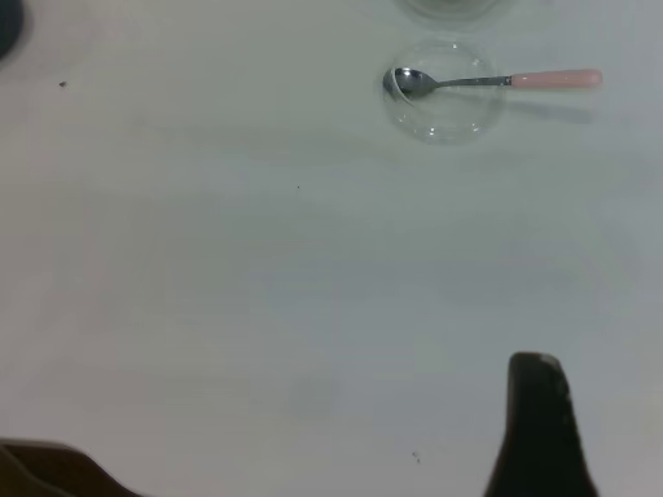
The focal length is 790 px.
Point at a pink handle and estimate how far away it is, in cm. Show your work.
Location: (565, 79)
Edges: (511, 82), (601, 77)
Span in the image = sqrt((601 - 511)^2 + (82 - 77)^2) = 90 px
Physical span ≈ 6.0 cm
Distance = focal length * physical span / span in the image = 790 * 6.0 / 90 = 52.7 cm
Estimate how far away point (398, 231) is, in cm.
50.3
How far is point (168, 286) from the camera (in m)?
0.478
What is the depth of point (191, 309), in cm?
47.2
